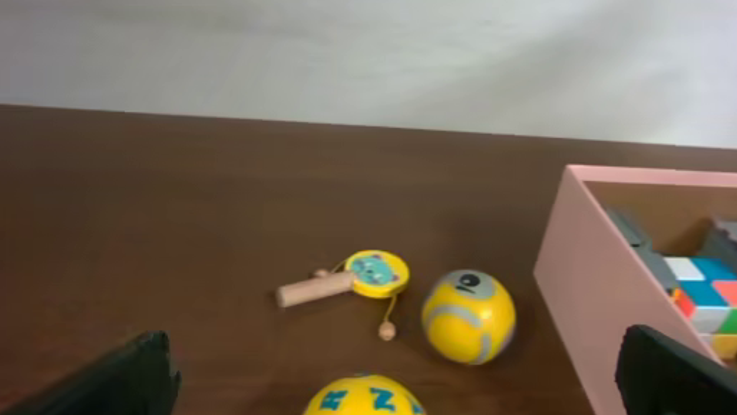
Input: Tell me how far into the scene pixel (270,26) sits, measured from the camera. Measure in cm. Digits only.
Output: 56.1
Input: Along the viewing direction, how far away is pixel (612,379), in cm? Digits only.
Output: 25.7
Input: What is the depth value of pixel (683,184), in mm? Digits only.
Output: 328
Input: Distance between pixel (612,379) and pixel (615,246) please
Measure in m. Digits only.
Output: 0.075
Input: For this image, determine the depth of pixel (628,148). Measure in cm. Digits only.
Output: 60.4
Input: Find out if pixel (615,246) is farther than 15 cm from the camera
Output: yes
